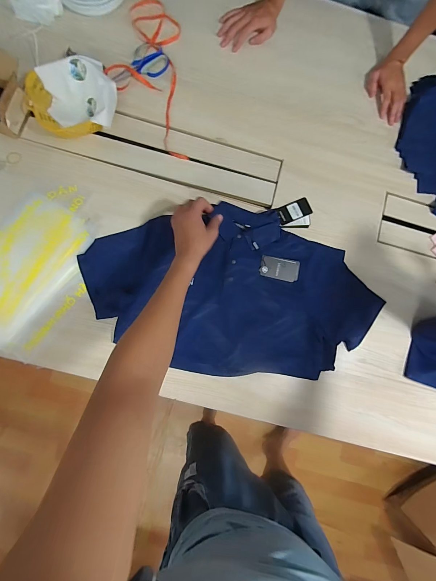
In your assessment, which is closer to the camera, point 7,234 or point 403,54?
point 7,234

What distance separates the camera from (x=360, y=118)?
31.31 inches

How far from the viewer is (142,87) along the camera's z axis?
72.4cm

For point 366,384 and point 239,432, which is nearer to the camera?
point 366,384

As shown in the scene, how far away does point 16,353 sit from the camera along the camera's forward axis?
2.071 ft

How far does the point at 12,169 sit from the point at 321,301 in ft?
2.77

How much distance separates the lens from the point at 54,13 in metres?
0.71

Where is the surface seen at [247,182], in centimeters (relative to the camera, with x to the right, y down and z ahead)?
(8.1, -30.0, 76.1)

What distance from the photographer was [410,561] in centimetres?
113.0

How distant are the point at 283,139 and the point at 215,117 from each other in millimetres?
212

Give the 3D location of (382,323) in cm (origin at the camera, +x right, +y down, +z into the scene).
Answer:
(43.0, 8.7, 71.7)

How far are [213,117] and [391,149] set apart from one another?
521 millimetres

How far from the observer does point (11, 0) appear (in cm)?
70.2

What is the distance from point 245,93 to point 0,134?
2.171 feet

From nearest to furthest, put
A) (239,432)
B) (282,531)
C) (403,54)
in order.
(282,531) < (403,54) < (239,432)

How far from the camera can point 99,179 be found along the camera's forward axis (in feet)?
2.21

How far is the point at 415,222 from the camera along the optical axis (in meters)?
0.76

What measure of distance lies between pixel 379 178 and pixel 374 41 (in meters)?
0.44

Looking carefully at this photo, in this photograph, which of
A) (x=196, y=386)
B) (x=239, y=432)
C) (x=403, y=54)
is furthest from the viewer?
(x=239, y=432)

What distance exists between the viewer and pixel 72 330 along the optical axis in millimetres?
645

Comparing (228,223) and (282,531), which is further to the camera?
(228,223)

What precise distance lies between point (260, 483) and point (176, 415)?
0.82m

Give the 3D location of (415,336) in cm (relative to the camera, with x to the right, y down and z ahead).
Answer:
(51.8, 12.0, 71.6)
